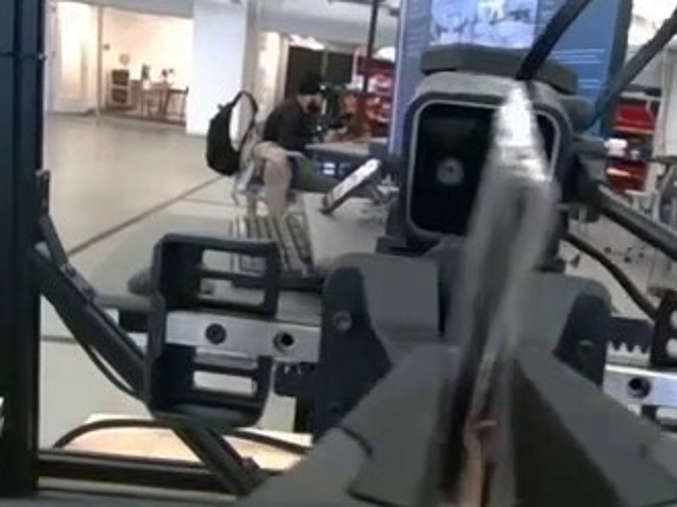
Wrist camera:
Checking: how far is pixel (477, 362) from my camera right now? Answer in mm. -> 102
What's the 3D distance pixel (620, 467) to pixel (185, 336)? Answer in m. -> 0.166
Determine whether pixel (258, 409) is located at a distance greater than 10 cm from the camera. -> yes
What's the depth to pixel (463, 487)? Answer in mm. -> 107
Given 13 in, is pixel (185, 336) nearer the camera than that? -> yes
